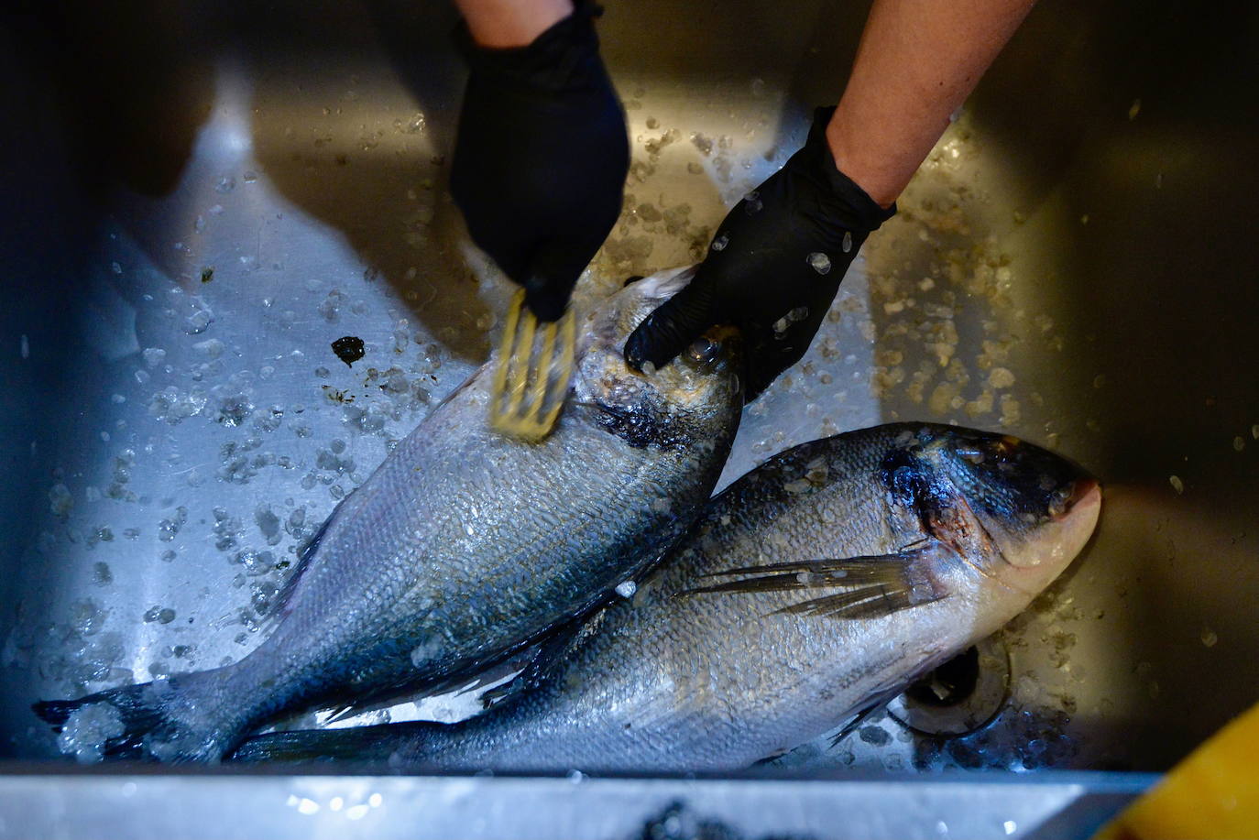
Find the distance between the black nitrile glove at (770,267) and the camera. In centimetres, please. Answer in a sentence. It's 44.0 centimetres away.
